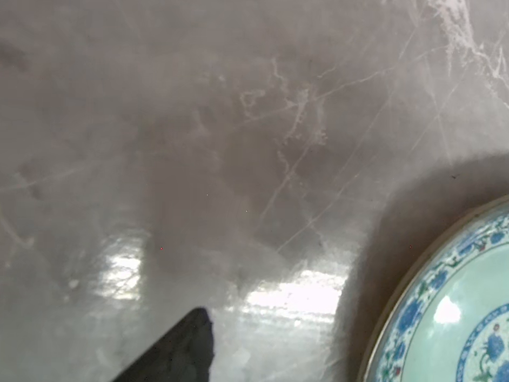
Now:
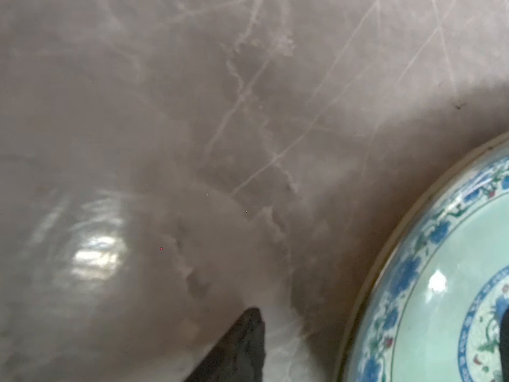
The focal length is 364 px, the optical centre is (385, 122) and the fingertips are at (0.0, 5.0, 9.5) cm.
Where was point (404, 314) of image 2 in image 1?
[410, 347]
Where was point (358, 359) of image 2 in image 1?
out of view
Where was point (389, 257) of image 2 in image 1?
[398, 300]
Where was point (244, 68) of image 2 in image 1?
[290, 155]
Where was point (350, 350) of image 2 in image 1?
[366, 375]
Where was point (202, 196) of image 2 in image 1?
[256, 252]
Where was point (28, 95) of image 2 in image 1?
[143, 182]
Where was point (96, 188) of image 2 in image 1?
[184, 247]
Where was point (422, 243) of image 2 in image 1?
[425, 289]
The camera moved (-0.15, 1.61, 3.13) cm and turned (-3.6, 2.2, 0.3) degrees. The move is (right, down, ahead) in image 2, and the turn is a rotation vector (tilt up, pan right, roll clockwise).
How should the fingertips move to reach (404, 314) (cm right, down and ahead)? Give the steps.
Match in image 1: (410, 347)
Lens distortion: small
With the camera's turn undone = (410, 347) rotated by (3.6, -2.2, -0.3) degrees = (396, 316)
Disparity in x = 396 - 404 = -8 px, too small to triangulate
Depth by eye ≈ 11.6 cm
Right of the camera ≈ 0.6 cm
Down from the camera ≈ 5.7 cm
Offset = (right, down, depth) - fingertips = (0.6, 5.7, 11.6) - (0.0, 5.0, 9.5) = (0.6, 0.7, 2.1) cm
Between the fingers? no
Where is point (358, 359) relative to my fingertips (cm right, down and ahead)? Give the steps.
Match in image 1: out of view, so can't triangulate
Depth by eye ≈ 10.3 cm
Right of the camera ≈ -0.8 cm
Down from the camera ≈ 6.3 cm
Offset = (right, down, depth) - fingertips = (-0.8, 6.3, 10.3) - (0.0, 5.0, 9.5) = (-0.8, 1.3, 0.8) cm
Between the fingers? maybe
